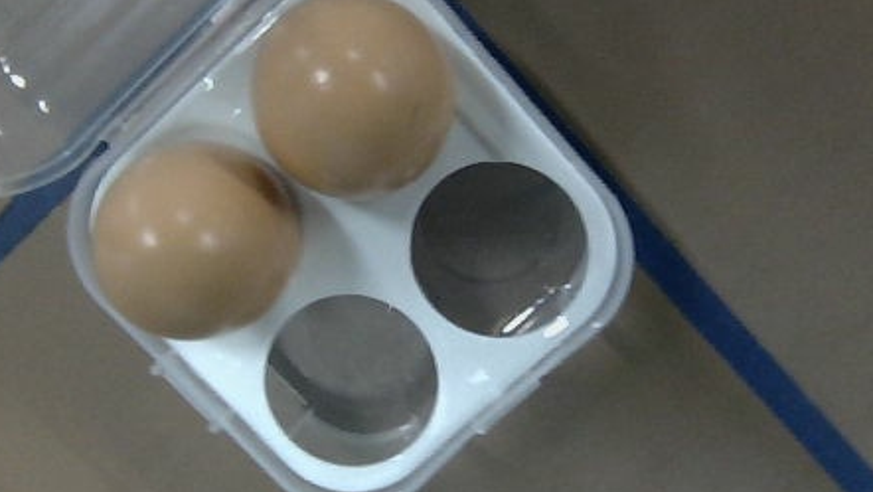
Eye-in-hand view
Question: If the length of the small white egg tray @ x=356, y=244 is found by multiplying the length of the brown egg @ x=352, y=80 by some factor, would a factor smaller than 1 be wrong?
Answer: yes

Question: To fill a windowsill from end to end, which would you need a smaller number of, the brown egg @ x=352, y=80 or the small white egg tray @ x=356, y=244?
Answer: the small white egg tray

